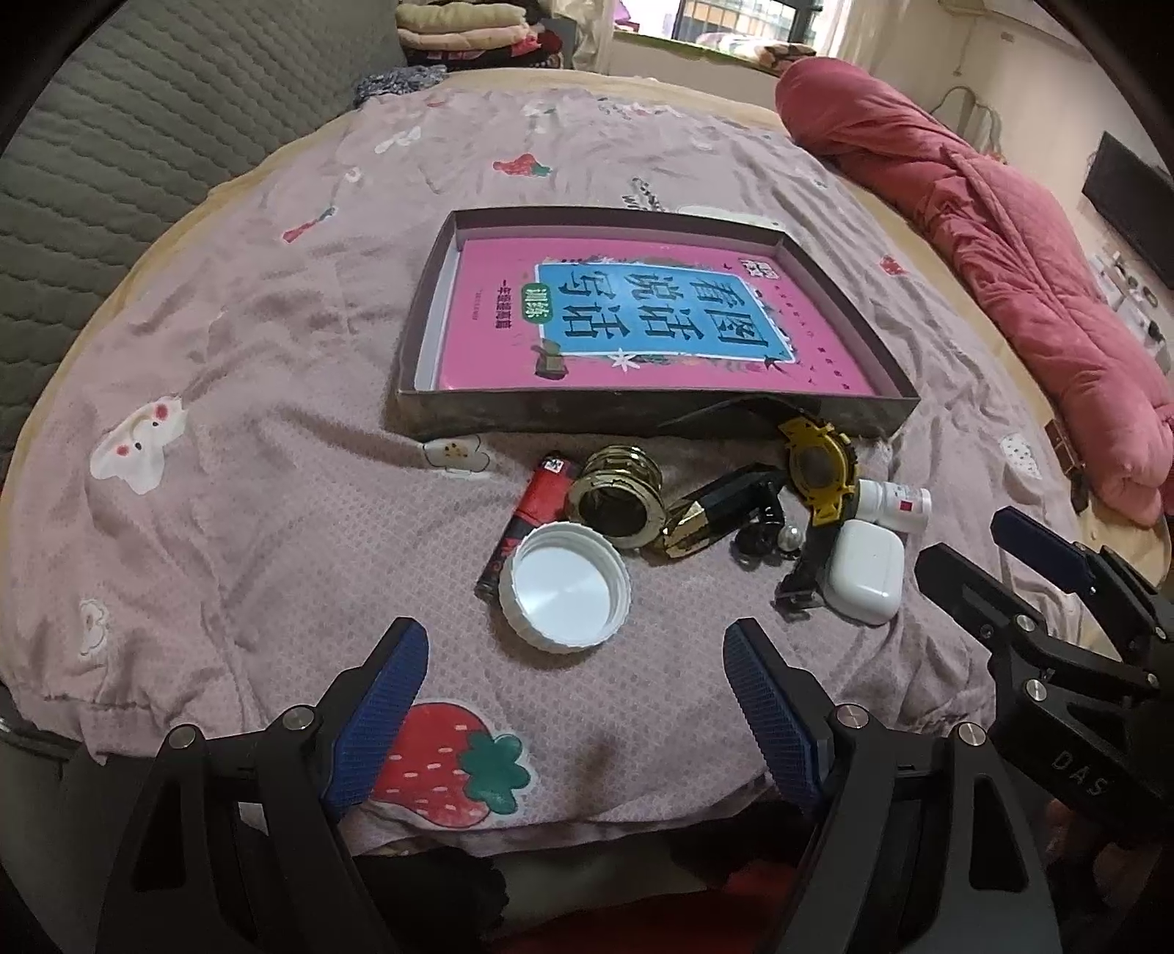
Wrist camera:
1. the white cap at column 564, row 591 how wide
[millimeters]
Something like 50 millimeters.
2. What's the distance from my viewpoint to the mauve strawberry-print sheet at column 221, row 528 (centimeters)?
It's roughly 17.3 centimeters from the lens.
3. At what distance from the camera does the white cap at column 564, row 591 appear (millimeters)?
I'd say 174 millimeters.
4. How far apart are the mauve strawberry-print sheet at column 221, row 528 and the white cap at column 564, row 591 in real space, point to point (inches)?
Close to 6.8 inches.
